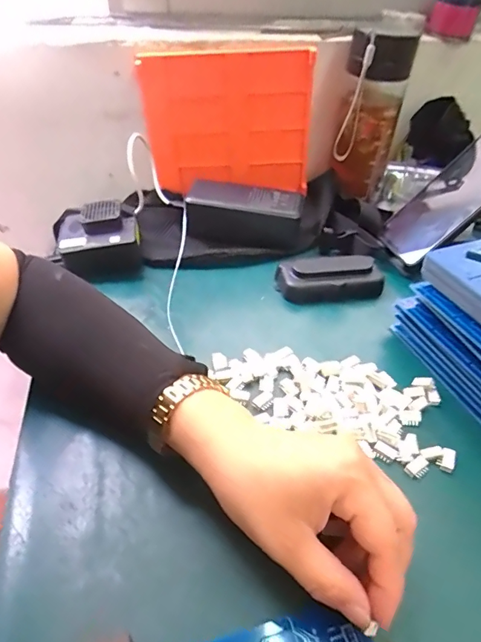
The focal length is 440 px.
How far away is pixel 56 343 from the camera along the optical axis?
33.5 cm

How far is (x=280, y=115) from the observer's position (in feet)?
1.688

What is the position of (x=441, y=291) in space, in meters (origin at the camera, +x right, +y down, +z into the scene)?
(0.162, -0.024, 0.355)

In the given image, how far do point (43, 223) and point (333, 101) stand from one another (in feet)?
1.337

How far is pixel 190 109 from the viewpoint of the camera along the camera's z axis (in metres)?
0.509

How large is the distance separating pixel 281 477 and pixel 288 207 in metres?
0.342

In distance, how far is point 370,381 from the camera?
1.173 ft

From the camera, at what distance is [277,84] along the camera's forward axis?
483 millimetres

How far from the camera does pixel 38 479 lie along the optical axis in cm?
29.4

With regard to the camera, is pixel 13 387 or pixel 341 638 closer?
pixel 341 638

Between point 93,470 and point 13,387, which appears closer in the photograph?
point 93,470

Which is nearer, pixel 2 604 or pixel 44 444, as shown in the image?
pixel 2 604

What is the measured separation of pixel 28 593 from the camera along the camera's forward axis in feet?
0.807

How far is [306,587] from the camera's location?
21.7 cm

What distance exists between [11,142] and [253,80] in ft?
1.038

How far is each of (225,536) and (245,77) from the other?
0.454m

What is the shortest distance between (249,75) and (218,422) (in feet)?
1.312

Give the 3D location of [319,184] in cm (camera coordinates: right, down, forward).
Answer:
(10.3, -17.8, 57.1)

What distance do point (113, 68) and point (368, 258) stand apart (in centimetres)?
34.9

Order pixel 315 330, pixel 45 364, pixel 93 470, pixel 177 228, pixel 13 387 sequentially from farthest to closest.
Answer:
1. pixel 13 387
2. pixel 177 228
3. pixel 315 330
4. pixel 45 364
5. pixel 93 470

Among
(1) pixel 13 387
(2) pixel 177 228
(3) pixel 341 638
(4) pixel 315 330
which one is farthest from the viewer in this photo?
(1) pixel 13 387

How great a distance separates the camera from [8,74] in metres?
0.527

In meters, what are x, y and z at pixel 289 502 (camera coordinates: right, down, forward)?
(0.025, 0.091, 0.219)
